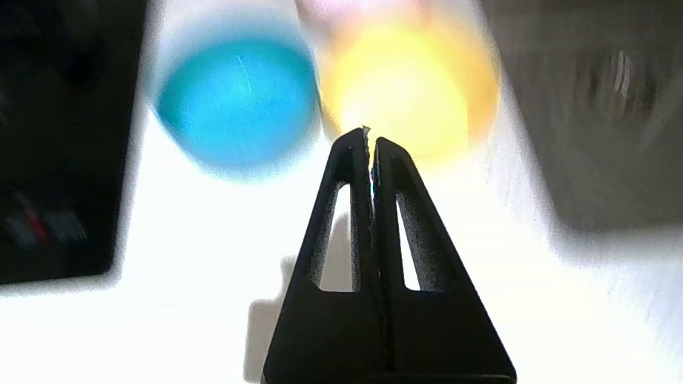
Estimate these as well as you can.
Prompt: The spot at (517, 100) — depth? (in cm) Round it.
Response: Its depth is about 38cm.

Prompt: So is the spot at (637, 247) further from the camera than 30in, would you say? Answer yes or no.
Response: no

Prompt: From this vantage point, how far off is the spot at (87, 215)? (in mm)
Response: I'd say 339mm.

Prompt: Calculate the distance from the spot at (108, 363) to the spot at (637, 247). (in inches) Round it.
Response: Looks like 13in.

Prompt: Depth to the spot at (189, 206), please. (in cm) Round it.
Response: It's about 34cm away.

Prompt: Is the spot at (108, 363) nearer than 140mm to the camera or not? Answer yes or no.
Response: no

